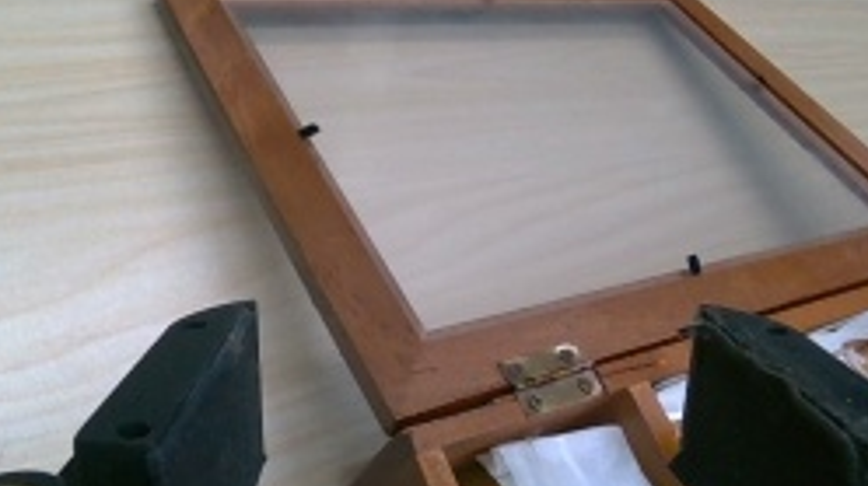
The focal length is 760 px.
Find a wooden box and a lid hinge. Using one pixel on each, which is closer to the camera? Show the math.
Wooden box: pixel (551, 169), depth ≈ 30.0 cm
Lid hinge: pixel (554, 382), depth ≈ 18.4 cm
Comparison: 18.4 < 30.0
Closer: lid hinge
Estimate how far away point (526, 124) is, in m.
0.309
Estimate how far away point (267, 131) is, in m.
0.218
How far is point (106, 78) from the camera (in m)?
0.246
